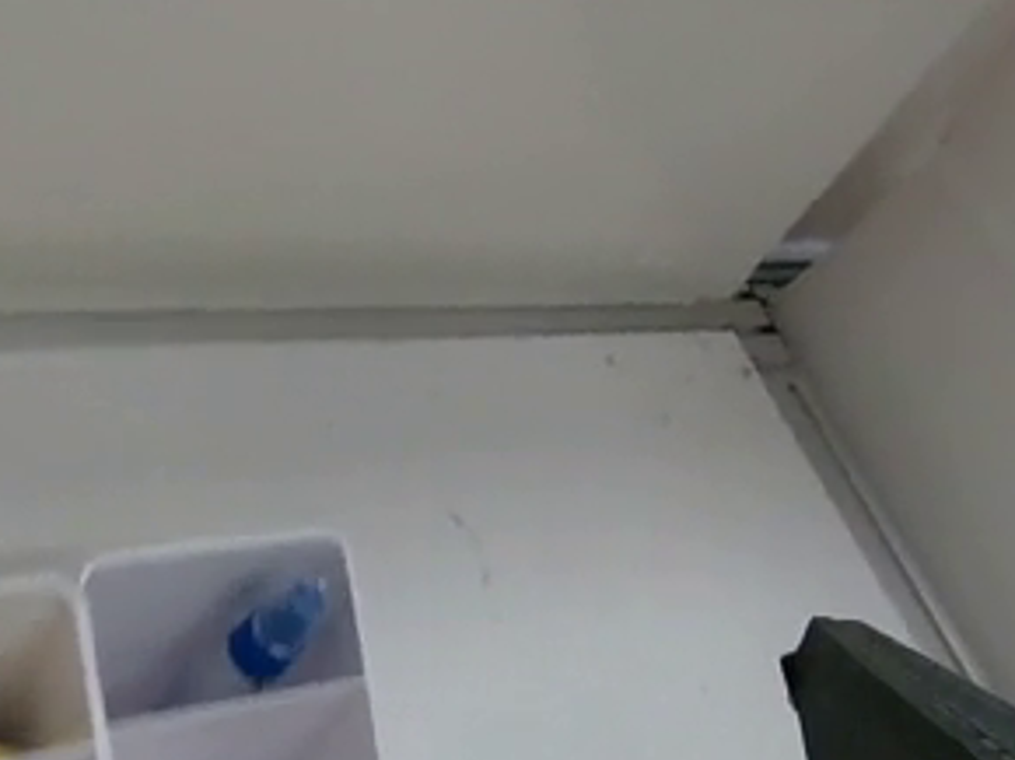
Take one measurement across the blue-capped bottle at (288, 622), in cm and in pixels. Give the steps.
Real size ≈ 4.3 cm
Edge pixels: (240, 671), (324, 587)
Size in the image = √((324 − 240)² + (671 − 587)²) = 119 px
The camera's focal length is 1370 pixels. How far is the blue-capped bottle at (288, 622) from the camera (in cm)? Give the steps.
Distance = focal length × real size ÷ size in the image = 1370 × 4.3 ÷ 119 = 49.5 cm
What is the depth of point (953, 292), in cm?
85.3
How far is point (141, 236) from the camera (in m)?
0.65
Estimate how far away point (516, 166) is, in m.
0.70
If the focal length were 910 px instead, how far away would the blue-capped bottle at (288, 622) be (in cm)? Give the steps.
Distance = focal length × real size ÷ size in the image = 910 × 4.3 ÷ 119 = 32.9 cm
